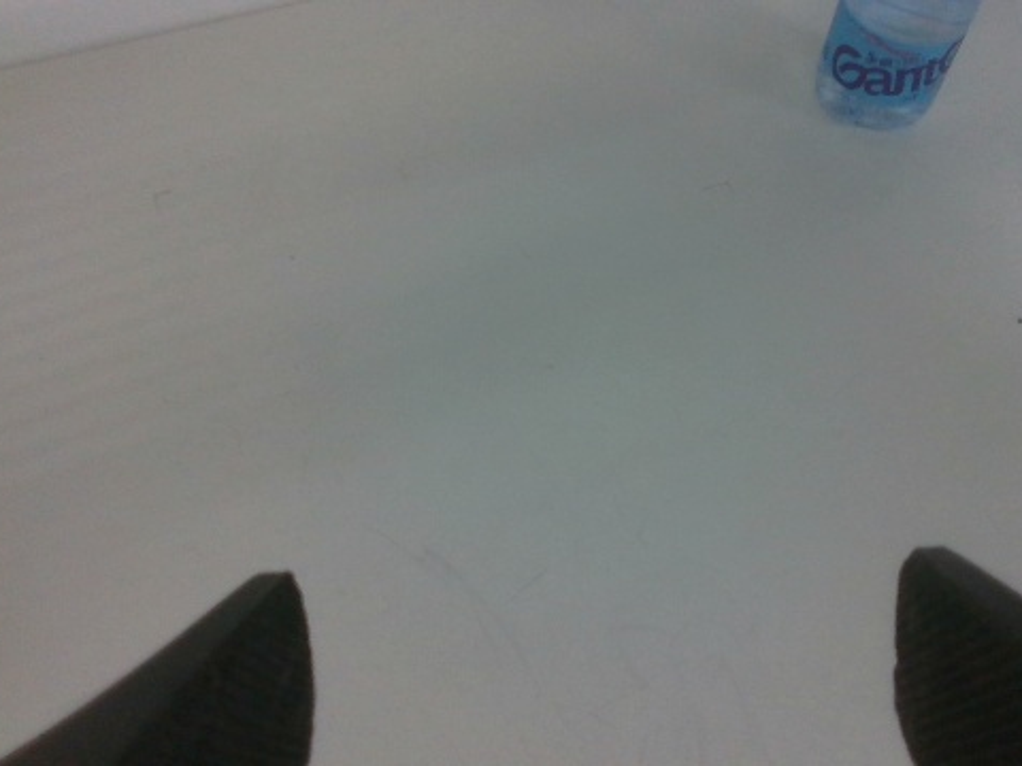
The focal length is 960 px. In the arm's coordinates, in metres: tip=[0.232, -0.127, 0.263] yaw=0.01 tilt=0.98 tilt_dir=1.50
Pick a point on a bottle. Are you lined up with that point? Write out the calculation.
Bottle: pixel (895, 39)
Spot straight below the gripper: below the image
Offset right in the image ≈ 0.163 m
Offset up in the image ≈ 0.348 m
Image right, in the arm's axes = (cos(yaw), sin(yaw)) = (cos(0.01), sin(0.01)) = (1.000, 0.010)
Image up, in the arm's axes = (-sin(yaw), cos(yaw)) = (-0.010, 1.000)
Move = offset right × image right + offset up × image up = 0.163 × (1.000, 0.010) + 0.348 × (-0.010, 1.000) = (0.160, 0.350) m
New position = tip + move = (0.232, -0.127) + (0.160, 0.350) = (0.392, 0.223) m
Length of the move = √(0.160² + 0.350²) = 0.385 m
Lined up (within 0.02 m)? 0.385 ≥ 0.02, so no
